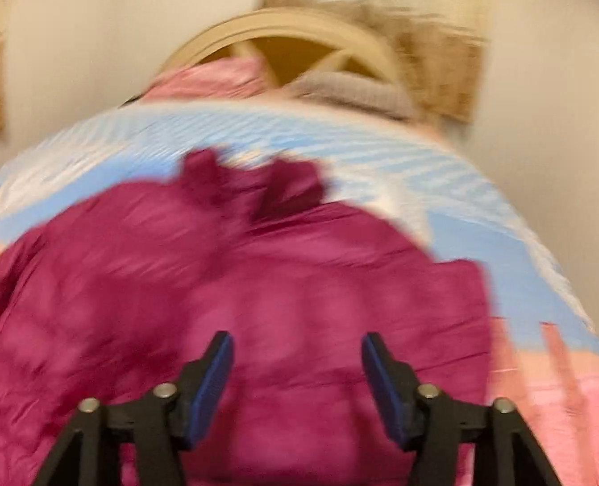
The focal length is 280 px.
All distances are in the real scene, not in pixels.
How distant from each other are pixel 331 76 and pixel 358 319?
130.8cm

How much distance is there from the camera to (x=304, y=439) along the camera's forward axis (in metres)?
0.127

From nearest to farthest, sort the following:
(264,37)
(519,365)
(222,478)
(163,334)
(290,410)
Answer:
(222,478)
(290,410)
(163,334)
(519,365)
(264,37)

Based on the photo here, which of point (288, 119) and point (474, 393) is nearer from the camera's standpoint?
point (474, 393)

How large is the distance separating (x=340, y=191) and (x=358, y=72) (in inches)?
49.80

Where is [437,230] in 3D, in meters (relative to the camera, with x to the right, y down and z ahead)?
(0.216, -0.023, 0.393)

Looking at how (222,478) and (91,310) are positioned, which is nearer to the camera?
(222,478)

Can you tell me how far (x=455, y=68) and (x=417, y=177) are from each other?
1204mm

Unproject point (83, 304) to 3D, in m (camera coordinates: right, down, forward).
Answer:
(-0.164, 0.042, 0.156)

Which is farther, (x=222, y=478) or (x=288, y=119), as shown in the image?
(x=288, y=119)

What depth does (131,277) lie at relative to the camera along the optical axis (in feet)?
0.629

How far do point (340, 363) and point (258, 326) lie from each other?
64mm

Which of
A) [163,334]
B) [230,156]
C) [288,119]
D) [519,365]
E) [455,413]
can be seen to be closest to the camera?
[455,413]

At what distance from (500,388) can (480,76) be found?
69.45 inches

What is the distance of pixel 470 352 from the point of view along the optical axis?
18.0 centimetres

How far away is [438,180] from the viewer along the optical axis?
23.20 inches

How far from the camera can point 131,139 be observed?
1.835 feet

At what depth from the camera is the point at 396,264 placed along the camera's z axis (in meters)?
0.256

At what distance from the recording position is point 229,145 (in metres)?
0.544

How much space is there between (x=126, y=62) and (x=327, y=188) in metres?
2.089

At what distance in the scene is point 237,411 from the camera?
5.37 inches

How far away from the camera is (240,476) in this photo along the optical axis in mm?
107

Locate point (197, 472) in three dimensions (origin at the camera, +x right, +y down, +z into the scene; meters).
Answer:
(-0.056, 0.124, 0.102)
